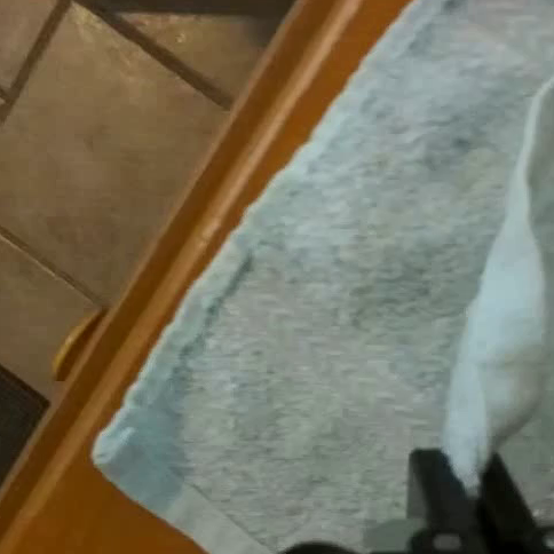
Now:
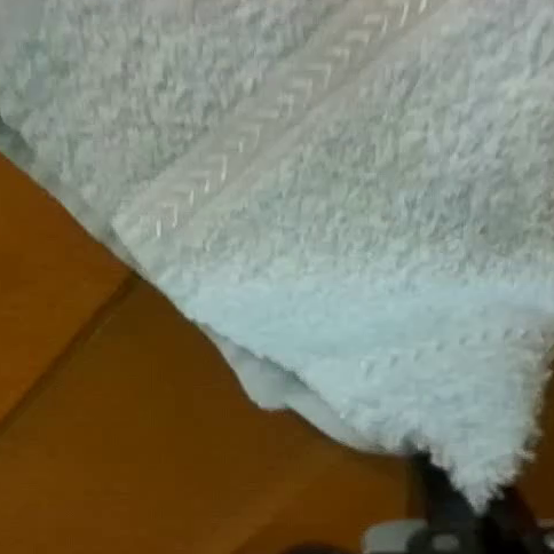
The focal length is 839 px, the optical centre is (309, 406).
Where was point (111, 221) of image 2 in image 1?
out of view
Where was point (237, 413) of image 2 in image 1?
out of view
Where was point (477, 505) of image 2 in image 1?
on the gripper
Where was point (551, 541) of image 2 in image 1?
on the gripper
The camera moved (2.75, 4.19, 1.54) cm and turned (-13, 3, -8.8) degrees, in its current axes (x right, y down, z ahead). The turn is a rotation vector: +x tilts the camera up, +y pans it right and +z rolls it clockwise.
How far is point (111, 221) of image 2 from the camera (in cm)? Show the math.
In image 1: out of view, so can't triangulate
Depth by eye ≈ 22.2 cm
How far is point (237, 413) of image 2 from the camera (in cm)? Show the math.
In image 1: out of view, so can't triangulate
Depth by eye ≈ 25.3 cm
